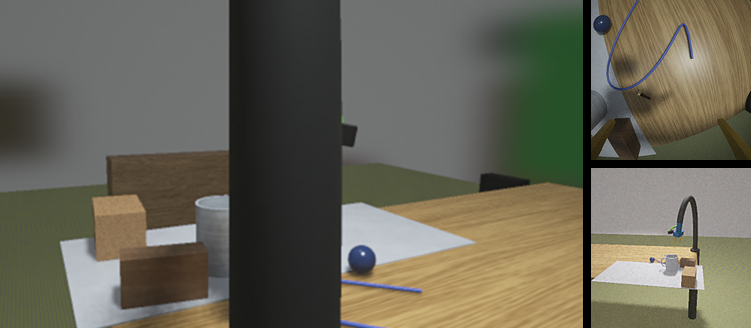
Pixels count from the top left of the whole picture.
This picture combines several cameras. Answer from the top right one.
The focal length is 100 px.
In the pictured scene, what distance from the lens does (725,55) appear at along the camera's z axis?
21.4cm

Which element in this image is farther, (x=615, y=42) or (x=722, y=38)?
(x=722, y=38)

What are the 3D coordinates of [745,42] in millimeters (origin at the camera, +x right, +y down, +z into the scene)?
(208, -105, 211)

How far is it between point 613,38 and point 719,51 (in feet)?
0.812

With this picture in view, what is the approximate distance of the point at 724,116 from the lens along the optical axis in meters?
0.244

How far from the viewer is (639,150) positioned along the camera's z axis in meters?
0.218

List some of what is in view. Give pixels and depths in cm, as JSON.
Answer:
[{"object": "ball", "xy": [602, 23], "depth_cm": 14.4}, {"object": "block", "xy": [624, 139], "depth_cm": 16.6}, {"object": "bolt", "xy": [643, 95], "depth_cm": 20.6}]

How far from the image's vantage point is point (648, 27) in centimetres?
19.1

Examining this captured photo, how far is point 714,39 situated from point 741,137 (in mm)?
1924

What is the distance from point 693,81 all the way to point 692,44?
0.082 m

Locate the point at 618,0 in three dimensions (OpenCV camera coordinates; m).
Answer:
(-0.129, -0.201, 0.170)

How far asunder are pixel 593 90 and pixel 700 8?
33.9 centimetres

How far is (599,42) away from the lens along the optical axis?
0.604 feet

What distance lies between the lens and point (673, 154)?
1.179 meters

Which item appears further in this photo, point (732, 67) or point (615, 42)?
point (732, 67)

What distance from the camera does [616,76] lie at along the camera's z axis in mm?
205

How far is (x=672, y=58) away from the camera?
207mm

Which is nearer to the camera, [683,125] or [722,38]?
[722,38]
